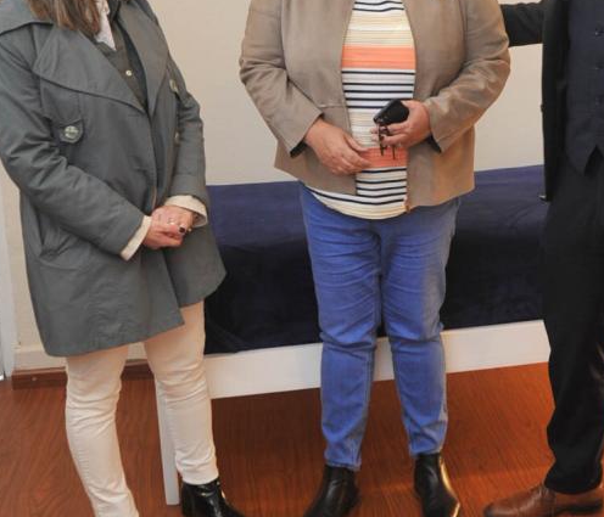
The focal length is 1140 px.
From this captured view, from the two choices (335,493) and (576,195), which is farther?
(335,493)

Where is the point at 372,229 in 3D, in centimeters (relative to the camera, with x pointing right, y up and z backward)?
(16, 7, -255)

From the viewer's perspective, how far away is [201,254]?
2.54 m

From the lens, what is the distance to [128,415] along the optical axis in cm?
351

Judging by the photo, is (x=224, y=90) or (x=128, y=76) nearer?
(x=128, y=76)

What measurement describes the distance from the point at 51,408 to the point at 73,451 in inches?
44.7

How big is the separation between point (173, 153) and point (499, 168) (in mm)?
1686

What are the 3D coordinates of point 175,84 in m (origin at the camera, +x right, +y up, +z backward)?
(-0.28, 0.38, -2.53)

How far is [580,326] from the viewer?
7.98 feet

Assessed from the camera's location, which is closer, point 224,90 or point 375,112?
point 375,112

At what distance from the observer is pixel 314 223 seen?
8.45ft

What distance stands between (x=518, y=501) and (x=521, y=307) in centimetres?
49

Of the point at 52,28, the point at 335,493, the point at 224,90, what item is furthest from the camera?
the point at 224,90

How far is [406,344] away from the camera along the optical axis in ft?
8.75

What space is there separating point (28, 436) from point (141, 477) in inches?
19.3

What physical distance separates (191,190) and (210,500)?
30.1 inches

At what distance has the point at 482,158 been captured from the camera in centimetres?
402

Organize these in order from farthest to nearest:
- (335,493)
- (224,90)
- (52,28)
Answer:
(224,90) > (335,493) > (52,28)

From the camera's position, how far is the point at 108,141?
2319 millimetres

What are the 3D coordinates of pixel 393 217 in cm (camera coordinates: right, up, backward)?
(20, 9, -250)

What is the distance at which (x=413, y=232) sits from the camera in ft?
8.32

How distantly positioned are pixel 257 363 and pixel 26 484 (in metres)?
0.73

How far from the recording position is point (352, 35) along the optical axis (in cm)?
240
